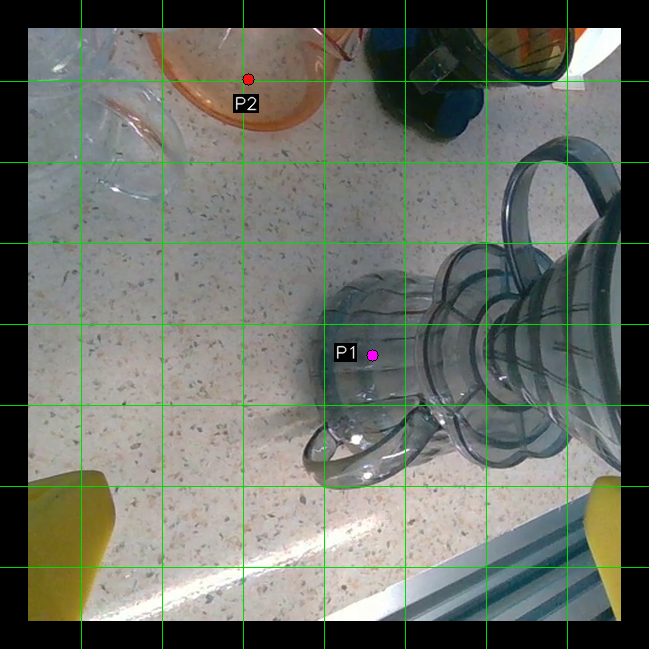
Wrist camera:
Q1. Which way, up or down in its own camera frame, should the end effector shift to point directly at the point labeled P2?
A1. up

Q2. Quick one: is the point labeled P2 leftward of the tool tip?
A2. yes

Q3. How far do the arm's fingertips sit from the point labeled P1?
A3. about 13.2 cm

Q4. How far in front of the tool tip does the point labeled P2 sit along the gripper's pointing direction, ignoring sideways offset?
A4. about 23.6 cm

